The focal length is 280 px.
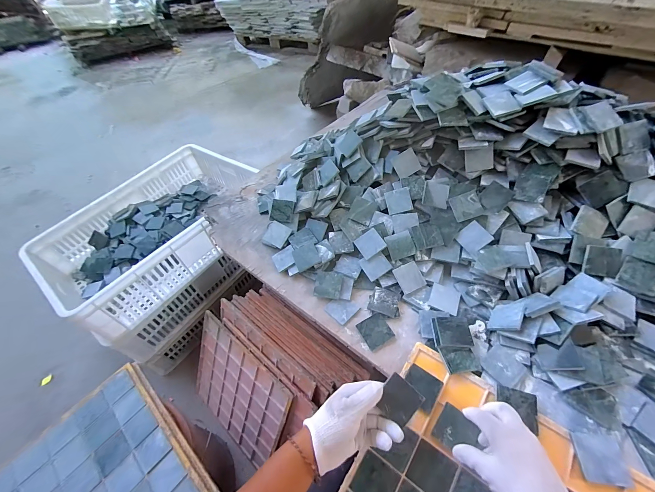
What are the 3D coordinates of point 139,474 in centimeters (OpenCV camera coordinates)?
(-30.0, 36.4, 44.5)

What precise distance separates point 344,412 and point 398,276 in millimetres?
257

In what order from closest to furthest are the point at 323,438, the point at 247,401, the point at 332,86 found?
the point at 323,438 → the point at 247,401 → the point at 332,86

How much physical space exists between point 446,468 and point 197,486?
1.239 feet

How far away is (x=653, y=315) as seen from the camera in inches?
17.04

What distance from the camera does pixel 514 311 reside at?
43.3cm

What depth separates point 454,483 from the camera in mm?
345

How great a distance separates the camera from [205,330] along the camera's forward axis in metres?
0.754

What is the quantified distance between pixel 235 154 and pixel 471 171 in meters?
1.445

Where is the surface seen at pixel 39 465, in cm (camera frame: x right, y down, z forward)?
(-45.7, 34.9, 44.5)

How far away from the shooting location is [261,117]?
2.067 metres

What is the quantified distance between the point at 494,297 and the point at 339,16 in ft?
4.105

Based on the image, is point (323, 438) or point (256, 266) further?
point (256, 266)

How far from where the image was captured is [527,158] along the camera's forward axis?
0.510 m

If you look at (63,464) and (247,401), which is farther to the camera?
(247,401)

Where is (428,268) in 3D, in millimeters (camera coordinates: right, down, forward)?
(190, 42, 527)

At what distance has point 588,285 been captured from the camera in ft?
1.459

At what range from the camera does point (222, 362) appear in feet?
2.412

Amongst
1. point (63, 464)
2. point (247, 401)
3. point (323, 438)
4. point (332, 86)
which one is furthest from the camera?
point (332, 86)

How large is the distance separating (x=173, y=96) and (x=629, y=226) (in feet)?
8.058

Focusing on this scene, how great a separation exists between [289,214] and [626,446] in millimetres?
616

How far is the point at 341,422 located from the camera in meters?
0.323

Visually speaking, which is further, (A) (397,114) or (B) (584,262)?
(A) (397,114)
